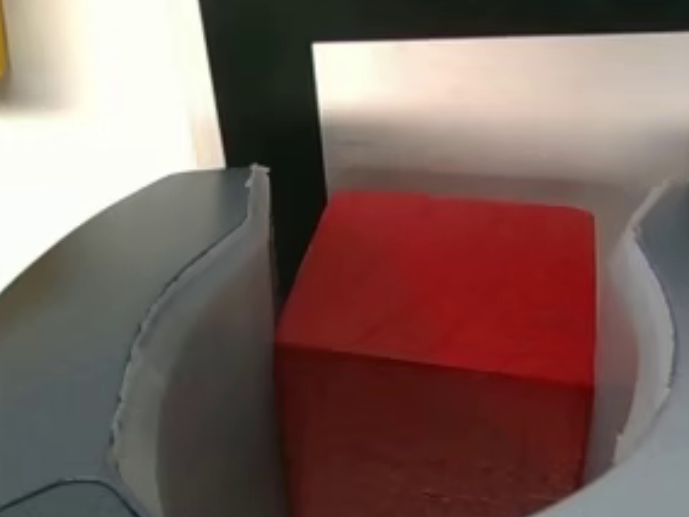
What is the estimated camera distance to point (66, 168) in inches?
6.94

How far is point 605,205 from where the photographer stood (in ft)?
0.538

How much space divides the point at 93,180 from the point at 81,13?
0.033m

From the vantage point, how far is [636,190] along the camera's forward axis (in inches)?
6.36

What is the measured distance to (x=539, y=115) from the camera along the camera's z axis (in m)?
0.156

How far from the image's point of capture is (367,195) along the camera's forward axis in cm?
15.1

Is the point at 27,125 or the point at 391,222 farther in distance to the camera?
the point at 27,125

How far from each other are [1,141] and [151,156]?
30 millimetres

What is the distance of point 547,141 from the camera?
158mm

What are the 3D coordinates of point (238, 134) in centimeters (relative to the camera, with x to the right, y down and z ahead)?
(-1.9, -2.2, 16.6)

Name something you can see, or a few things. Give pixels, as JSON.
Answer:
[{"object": "red cube", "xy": [440, 355]}]

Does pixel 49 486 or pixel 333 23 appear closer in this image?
pixel 49 486

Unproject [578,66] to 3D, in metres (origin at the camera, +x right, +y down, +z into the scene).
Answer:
(0.036, -0.030, 0.151)

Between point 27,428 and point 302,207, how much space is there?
3.87 inches

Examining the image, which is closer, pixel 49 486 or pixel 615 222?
pixel 49 486

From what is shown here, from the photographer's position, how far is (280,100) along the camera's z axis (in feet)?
0.530

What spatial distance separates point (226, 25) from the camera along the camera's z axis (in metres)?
0.155
